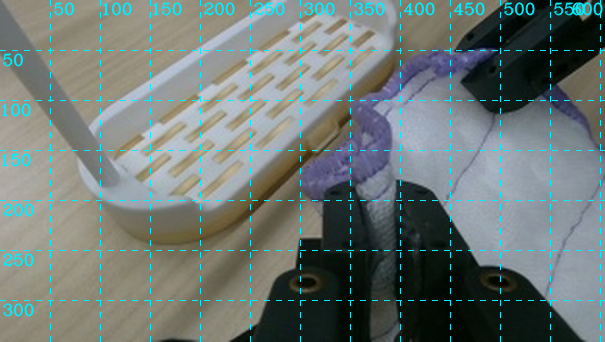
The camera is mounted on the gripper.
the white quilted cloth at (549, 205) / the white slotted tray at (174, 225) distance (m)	0.132
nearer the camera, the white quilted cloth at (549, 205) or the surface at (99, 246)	white quilted cloth at (549, 205)
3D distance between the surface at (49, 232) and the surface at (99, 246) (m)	0.023
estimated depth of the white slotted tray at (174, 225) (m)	0.156
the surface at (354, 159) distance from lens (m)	0.107
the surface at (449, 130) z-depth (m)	0.137
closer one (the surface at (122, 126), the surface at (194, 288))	surface at (194, 288)
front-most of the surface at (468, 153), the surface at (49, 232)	surface at (468, 153)
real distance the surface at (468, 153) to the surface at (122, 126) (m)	0.137
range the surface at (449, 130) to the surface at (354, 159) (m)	0.048
